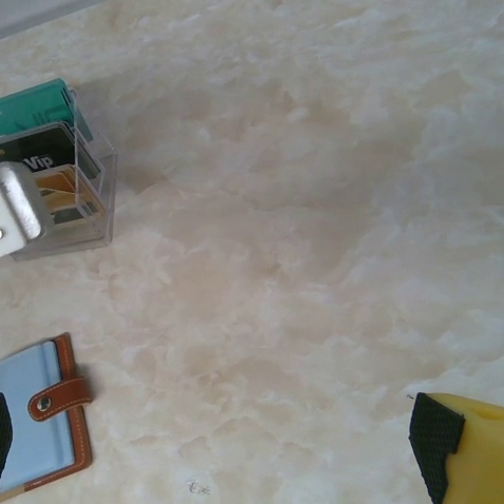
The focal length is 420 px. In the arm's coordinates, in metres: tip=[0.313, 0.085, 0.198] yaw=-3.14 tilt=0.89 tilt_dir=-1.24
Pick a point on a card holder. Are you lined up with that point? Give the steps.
Card holder: pixel (34, 418)
Where the gripper would land if lowered vertically: (320, 418)
Error right in the picture ≈ -0.189 m
Error up in the picture ≈ 0.000 m
Picture right, in the arm's axes = (cos(yaw), sin(yaw)) = (cos(-3.14), sin(-3.14)) = (-1.000, -0.002)
Picture up, in the arm's axes = (-sin(yaw), cos(yaw)) = (0.002, -1.000)
Move = error right × picture right + error up × picture up = -0.189 × (-1.000, -0.002) + 0.000 × (0.002, -1.000) = (0.189, 0.000) m
New position = tip + move = (0.313, 0.085) + (0.189, 0.000) = (0.502, 0.085) m
Length of the move = √(0.189² + 0.000²) = 0.189 m
Lined up (within 0.02 m)? 0.189 ≥ 0.02, so no
